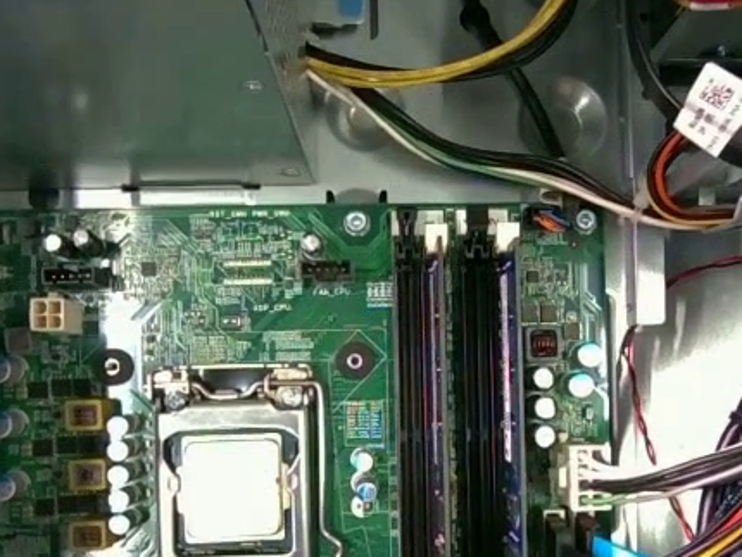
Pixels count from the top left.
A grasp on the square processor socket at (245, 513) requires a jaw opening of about 0.031m.
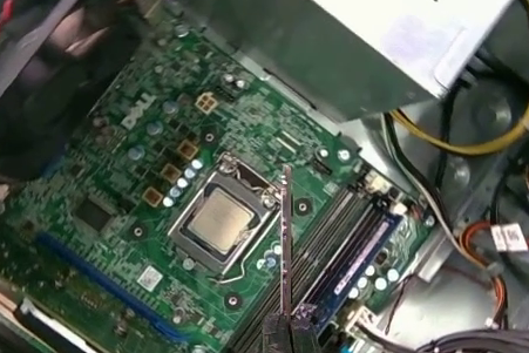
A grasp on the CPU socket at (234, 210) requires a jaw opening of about 0.050m.
